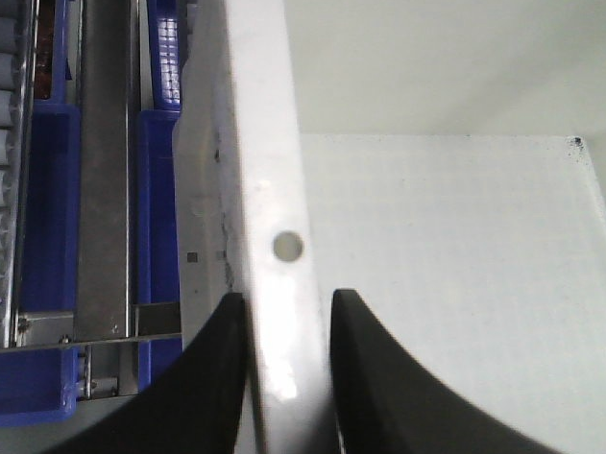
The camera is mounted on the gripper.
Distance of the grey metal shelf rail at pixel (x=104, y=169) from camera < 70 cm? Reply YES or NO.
YES
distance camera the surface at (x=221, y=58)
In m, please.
0.113 m
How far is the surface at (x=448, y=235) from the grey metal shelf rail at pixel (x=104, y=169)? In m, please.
0.260 m
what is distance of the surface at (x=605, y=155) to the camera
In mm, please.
399 mm
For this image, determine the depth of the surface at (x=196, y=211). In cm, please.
22.5 cm
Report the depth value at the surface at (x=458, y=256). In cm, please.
35.0 cm
